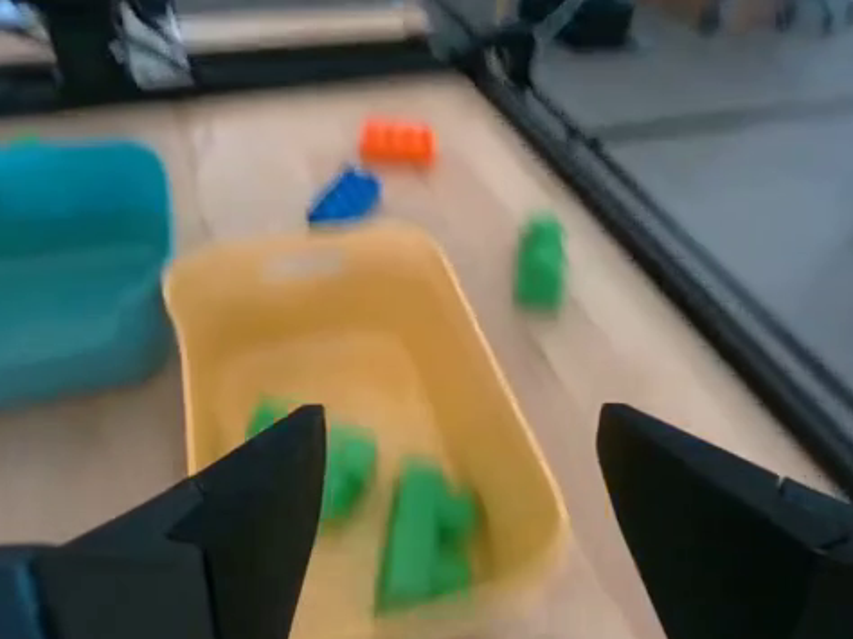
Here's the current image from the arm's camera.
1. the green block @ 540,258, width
A gripper closing on the green block @ 540,258 needs an opening of about 0.032m.
